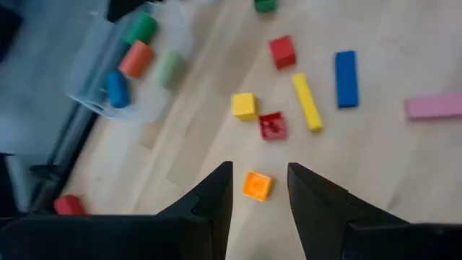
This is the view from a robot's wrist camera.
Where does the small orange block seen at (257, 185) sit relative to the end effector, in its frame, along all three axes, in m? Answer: right: 0.020, down: 0.111 and forward: 0.163
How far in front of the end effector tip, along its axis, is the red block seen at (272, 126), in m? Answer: 0.196
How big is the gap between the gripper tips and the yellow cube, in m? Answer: 0.212
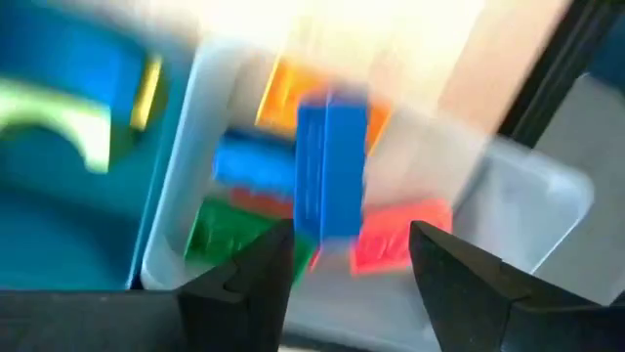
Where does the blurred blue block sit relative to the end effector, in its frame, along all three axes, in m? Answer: left: 0.004, up: 0.016 and forward: 0.024
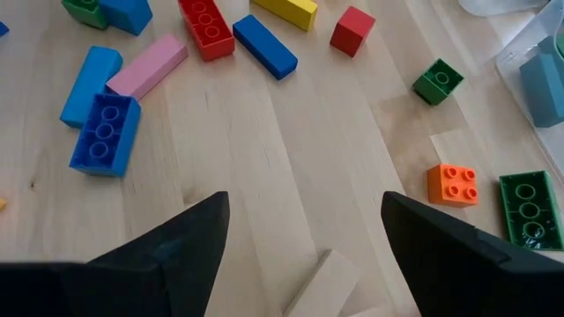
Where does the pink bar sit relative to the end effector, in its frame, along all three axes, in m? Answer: left: 0.129, up: 0.042 and forward: 0.171
